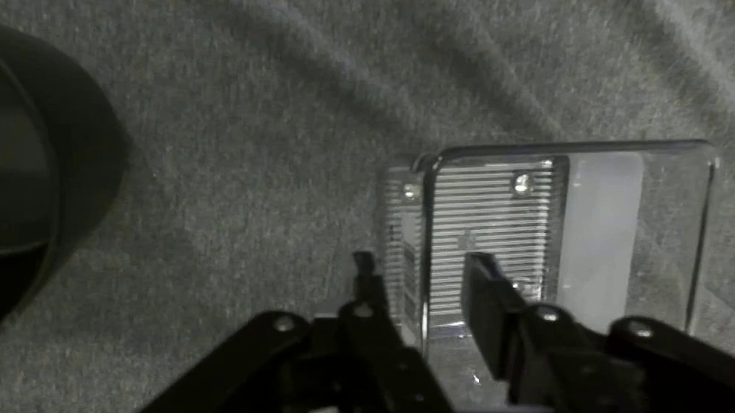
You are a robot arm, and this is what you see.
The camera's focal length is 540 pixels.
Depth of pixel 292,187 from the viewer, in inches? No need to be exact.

9 in

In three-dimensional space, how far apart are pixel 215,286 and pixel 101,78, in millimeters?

95 mm

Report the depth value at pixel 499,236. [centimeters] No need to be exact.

25 cm

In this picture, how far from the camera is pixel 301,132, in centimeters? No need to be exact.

23 cm

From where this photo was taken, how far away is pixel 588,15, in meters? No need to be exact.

0.25 m

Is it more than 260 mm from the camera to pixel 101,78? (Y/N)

N

